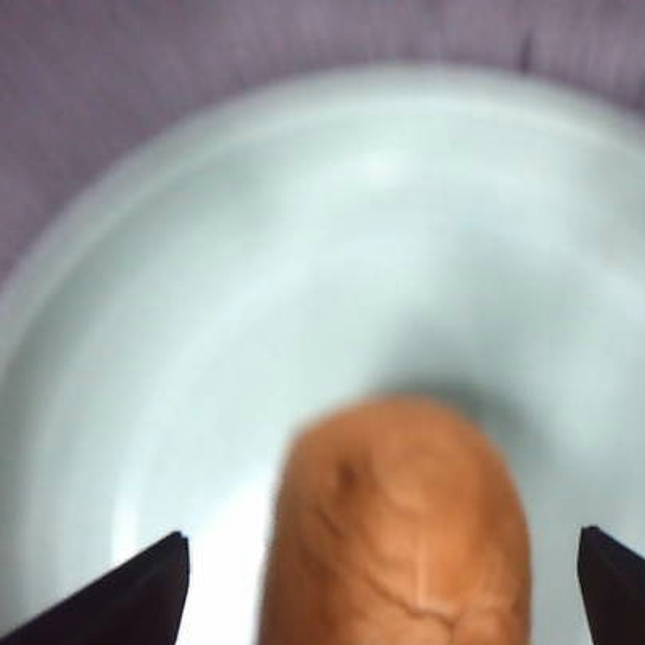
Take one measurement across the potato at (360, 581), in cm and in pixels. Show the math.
True span ≈ 4.7 cm
Endpoints: (264, 581), (530, 581)
Span in the image = 530 - 264 = 266 px
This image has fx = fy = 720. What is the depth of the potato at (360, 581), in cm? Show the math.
Depth = focal length * true span / span in the image = 720 * 4.7 / 266 = 12.7 cm
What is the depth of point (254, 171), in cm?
16.0
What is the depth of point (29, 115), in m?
0.183
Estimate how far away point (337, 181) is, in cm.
16.2
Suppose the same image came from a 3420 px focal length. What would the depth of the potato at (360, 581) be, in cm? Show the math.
Depth = focal length * true span / span in the image = 3420 * 4.7 / 266 = 60.4 cm
